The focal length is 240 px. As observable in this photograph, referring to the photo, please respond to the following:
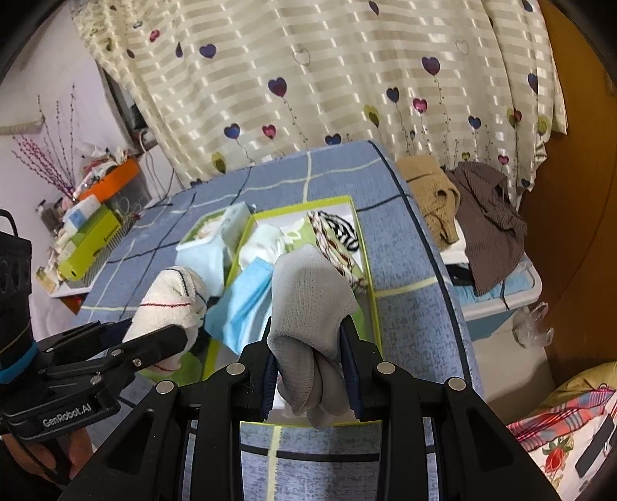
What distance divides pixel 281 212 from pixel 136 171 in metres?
0.792

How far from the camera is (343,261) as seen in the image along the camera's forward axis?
0.227 meters

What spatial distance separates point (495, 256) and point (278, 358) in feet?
2.173

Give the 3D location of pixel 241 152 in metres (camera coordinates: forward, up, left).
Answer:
(0.623, 0.320, 0.193)

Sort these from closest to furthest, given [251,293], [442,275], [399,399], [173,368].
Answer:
1. [399,399]
2. [173,368]
3. [251,293]
4. [442,275]

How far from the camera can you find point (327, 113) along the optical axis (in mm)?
565

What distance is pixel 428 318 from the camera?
0.196 meters

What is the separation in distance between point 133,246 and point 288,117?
1.892 feet

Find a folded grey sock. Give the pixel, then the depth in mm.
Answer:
[308,304], 101 mm

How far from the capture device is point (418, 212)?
0.295m

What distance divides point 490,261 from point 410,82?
0.545 m

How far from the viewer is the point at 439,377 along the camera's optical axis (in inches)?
6.17

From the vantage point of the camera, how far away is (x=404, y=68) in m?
0.454

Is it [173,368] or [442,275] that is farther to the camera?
[442,275]

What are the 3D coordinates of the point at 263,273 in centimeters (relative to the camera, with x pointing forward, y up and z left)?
(20.7, -1.0, 3.9)

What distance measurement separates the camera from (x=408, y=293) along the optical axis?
0.737 ft

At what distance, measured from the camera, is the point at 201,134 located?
594 mm
